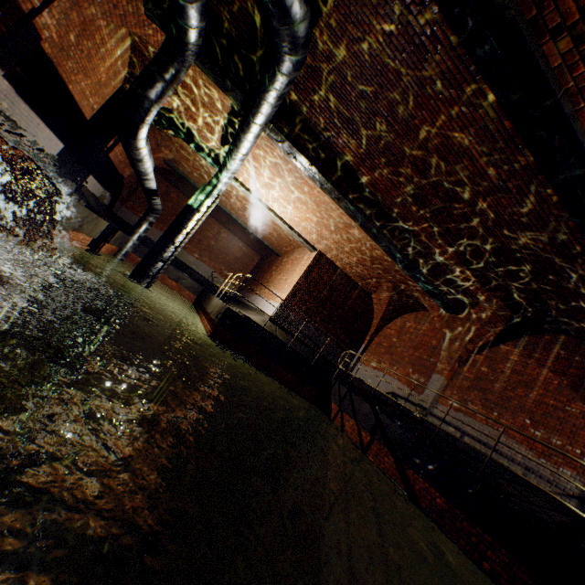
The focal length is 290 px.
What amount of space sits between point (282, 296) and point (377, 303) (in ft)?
15.6

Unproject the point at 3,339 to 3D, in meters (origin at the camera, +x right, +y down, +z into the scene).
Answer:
(-8.25, 1.34, 8.34)

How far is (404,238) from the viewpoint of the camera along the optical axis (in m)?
8.55

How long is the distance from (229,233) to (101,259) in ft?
33.2

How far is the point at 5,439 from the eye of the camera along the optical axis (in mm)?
6387

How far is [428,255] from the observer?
8680 mm

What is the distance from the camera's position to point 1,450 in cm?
610

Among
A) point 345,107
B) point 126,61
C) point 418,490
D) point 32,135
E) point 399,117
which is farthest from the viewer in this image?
point 126,61

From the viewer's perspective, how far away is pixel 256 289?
1786 centimetres

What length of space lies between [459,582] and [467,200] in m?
7.34

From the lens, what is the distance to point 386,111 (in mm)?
5625

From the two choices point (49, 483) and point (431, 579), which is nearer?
point (431, 579)

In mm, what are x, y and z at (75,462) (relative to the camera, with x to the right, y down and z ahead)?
(-5175, 4042, 6973)

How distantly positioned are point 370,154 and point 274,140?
104 inches

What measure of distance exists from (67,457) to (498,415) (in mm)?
11399

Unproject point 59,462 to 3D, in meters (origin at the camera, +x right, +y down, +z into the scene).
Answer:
(-5.33, 3.91, 6.70)

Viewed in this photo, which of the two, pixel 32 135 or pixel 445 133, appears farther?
pixel 32 135

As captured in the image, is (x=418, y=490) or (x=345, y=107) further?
(x=418, y=490)

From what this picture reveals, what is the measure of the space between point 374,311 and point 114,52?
1368cm

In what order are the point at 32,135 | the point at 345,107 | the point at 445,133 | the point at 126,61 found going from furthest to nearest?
the point at 126,61 → the point at 32,135 → the point at 345,107 → the point at 445,133

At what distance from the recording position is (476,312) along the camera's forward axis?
955 centimetres

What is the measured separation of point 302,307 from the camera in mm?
13359

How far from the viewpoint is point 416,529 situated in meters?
6.31
